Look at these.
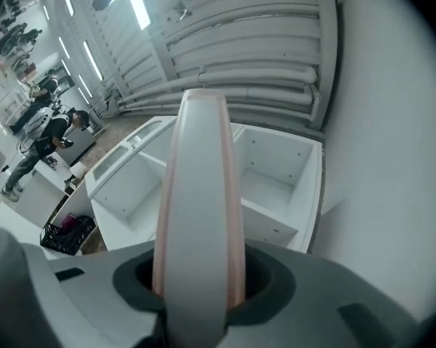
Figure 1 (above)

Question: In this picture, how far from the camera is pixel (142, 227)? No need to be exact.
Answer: 20in

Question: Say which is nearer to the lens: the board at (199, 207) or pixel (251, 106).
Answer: the board at (199, 207)

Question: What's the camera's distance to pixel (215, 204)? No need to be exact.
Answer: 3in

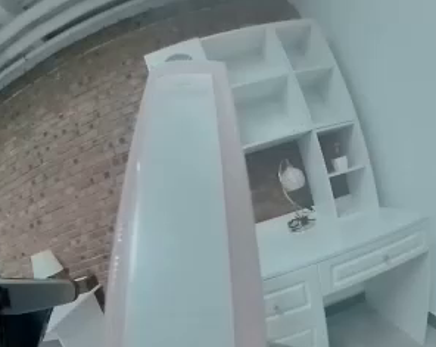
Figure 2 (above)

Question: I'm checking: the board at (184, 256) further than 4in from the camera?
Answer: nope

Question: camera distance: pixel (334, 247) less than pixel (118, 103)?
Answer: yep

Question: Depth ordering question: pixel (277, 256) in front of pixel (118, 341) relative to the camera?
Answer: nope

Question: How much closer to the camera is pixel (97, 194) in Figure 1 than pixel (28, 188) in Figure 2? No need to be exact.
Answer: 37in

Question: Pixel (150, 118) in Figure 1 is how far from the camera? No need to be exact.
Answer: 68in

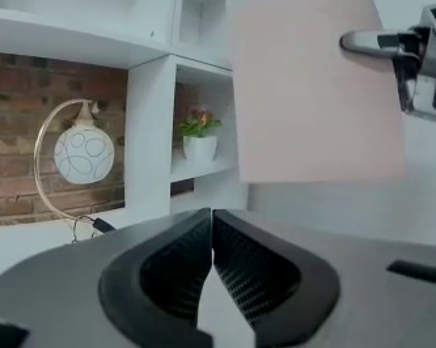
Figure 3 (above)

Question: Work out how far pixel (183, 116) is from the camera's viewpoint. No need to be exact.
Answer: 27in

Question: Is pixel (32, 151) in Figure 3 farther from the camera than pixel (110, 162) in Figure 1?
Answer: nope

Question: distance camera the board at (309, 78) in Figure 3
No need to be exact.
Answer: 9in

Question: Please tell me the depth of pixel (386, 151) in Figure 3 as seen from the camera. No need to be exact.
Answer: 9in

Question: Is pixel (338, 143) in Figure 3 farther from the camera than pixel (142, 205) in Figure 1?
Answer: nope

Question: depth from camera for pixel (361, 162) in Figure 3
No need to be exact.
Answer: 10in

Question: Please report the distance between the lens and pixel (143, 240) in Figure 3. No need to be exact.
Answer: 3in

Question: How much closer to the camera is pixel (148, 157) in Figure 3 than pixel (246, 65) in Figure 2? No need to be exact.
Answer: 39in

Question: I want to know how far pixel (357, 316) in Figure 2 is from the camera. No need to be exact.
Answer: 47in

